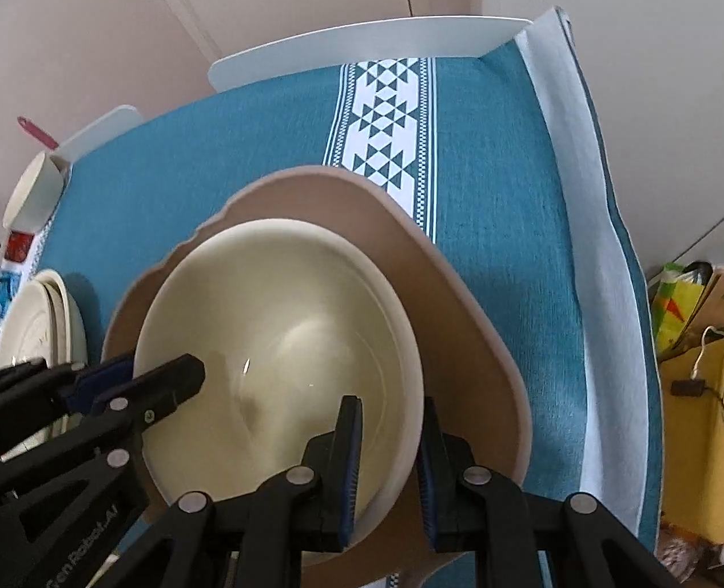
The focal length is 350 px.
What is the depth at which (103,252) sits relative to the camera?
0.802ft

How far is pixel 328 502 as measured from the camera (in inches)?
2.65

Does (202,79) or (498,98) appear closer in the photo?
(498,98)

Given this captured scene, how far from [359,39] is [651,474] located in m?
0.317

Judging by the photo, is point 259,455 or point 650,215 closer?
point 259,455

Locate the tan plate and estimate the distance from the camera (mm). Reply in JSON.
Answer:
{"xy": [468, 324], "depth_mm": 96}

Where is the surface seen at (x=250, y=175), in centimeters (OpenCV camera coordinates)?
(-7.7, -8.2, 22.5)

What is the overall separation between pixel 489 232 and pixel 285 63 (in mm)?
220

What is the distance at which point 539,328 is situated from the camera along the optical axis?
0.491 feet

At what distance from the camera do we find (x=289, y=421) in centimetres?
14.7

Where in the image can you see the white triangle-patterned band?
(384,142)

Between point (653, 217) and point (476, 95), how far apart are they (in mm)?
611

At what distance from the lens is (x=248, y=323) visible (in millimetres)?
145

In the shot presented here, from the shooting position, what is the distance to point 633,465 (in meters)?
0.094

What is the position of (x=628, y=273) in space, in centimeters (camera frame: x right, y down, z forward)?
(10.0, -1.0, 10.5)

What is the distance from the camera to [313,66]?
24.5 centimetres

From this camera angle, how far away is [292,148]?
0.225m

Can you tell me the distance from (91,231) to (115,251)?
6.6cm

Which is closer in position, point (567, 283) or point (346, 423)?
point (346, 423)
